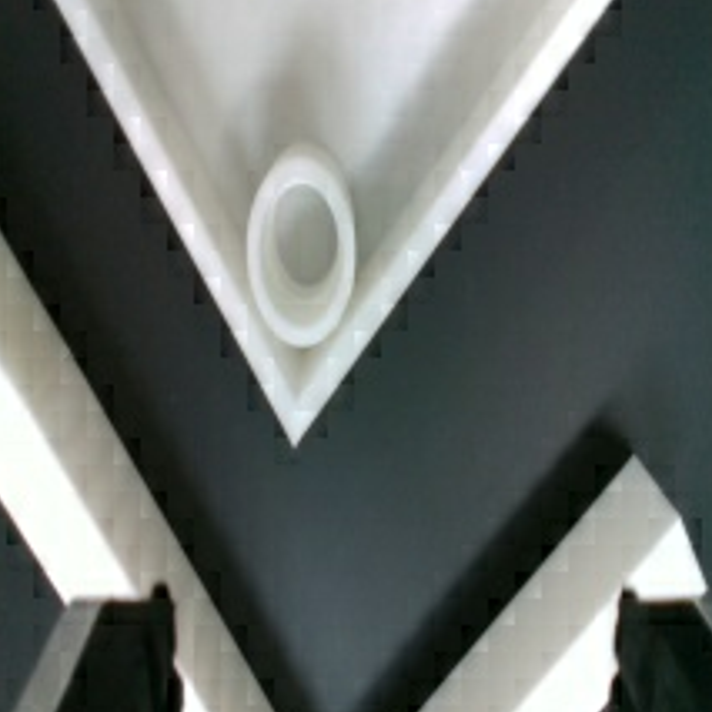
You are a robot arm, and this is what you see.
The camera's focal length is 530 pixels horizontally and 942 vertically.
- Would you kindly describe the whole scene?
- A dark grey surface is seen from above, with a white, raised-edged corner pointing down from the top and a round, hollow white piece sitting inside it. Pale bars lie at angles on the lower left and lower right, casting dark shadows. Black parts that look like the gripper's fingers show at the two bottom corners.
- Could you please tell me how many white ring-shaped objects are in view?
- There is one white ring-shaped object in view.
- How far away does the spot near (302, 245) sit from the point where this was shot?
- roughly 18.3 cm
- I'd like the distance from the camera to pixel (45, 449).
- roughly 16.9 cm
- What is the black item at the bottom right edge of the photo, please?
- It appears to be one of the gripper's own fingers or jaws.
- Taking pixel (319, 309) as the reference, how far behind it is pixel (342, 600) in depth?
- roughly 4.3 cm
